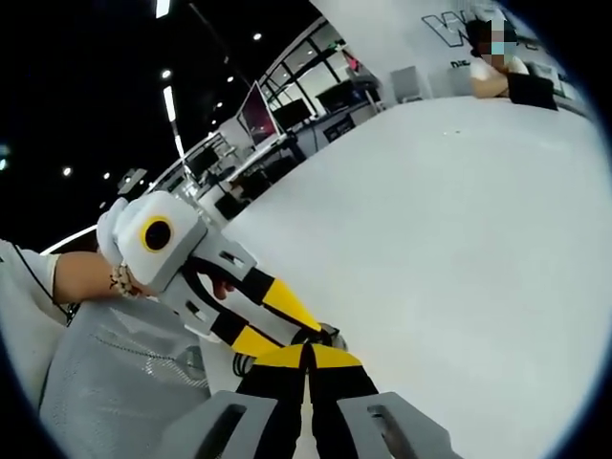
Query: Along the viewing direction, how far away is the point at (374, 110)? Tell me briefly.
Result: The camera is 76.1 inches from the point at (374, 110).
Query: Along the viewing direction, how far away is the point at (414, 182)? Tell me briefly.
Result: The camera is 9.6 inches from the point at (414, 182).
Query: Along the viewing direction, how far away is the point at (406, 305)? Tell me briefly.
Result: The camera is 5.4 inches from the point at (406, 305).
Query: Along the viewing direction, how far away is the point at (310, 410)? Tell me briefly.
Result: The camera is 4.3 inches from the point at (310, 410).
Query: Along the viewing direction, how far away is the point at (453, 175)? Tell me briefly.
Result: The camera is 8.2 inches from the point at (453, 175).
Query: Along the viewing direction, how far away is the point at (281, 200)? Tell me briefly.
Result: The camera is 18.3 inches from the point at (281, 200).
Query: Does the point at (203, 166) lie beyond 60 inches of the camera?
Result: Yes
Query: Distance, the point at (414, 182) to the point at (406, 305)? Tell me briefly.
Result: 7.3 inches
